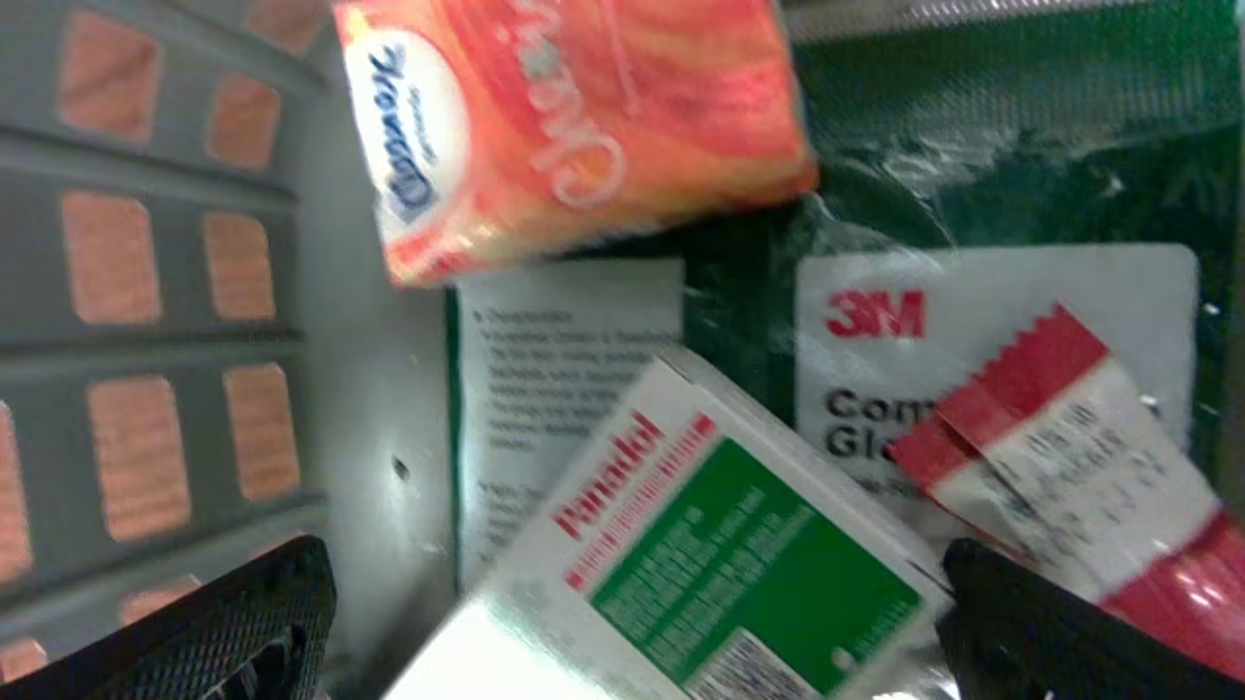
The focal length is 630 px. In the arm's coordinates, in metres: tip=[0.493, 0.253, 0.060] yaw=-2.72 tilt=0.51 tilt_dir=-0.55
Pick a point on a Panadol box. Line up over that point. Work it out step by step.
Panadol box: pixel (707, 576)
Where the gripper would land: (620, 574)
Offset right in the picture ≈ 0.014 m
Offset up in the picture ≈ 0.001 m
Picture right, in the arm's axes = (cos(yaw), sin(yaw)) = (cos(-2.72), sin(-2.72)) = (-0.912, -0.409)
Picture up, in the arm's axes = (-sin(yaw), cos(yaw)) = (0.409, -0.912)
Move = offset right × picture right + offset up × picture up = 0.014 × (-0.912, -0.409) + 0.001 × (0.409, -0.912) = (-0.012, -0.007) m
New position = tip + move = (0.493, 0.253) + (-0.012, -0.007) = (0.481, 0.246) m
Length of the move = √((-0.012)² + (-0.007)²) = 0.014 m
Lined up to begin with (within 0.02 m)? 0.014 < 0.02, so yes
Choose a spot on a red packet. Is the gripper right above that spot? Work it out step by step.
Red packet: pixel (1043, 455)
Where the gripper would land: (620, 574)
Offset right in the picture ≈ 0.060 m
Offset up in the picture ≈ 0.019 m
Picture right, in the arm's axes = (cos(yaw), sin(yaw)) = (cos(-2.72), sin(-2.72)) = (-0.912, -0.409)
Picture up, in the arm's axes = (-sin(yaw), cos(yaw)) = (0.409, -0.912)
Move = offset right × picture right + offset up × picture up = 0.060 × (-0.912, -0.409) + 0.019 × (0.409, -0.912) = (-0.047, -0.042) m
New position = tip + move = (0.493, 0.253) + (-0.047, -0.042) = (0.446, 0.211) m
Length of the move = √((-0.047)² + (-0.042)²) = 0.063 m
Lined up (within 0.02 m)? 0.063 ≥ 0.02, so no
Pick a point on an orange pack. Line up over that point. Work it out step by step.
Orange pack: pixel (572, 119)
Where the gripper would land: (620, 574)
Offset right in the picture ≈ -0.009 m
Offset up in the picture ≈ 0.070 m
Picture right, in the arm's axes = (cos(yaw), sin(yaw)) = (cos(-2.72), sin(-2.72)) = (-0.912, -0.409)
Picture up, in the arm's axes = (-sin(yaw), cos(yaw)) = (0.409, -0.912)
Move = offset right × picture right + offset up × picture up = -0.009 × (-0.912, -0.409) + 0.070 × (0.409, -0.912) = (0.037, -0.060) m
New position = tip + move = (0.493, 0.253) + (0.037, -0.060) = (0.530, 0.193) m
Length of the move = √(0.037² + (-0.060)²) = 0.070 m
Lined up to begin with (within 0.02 m)? 0.070 ≥ 0.02, so no
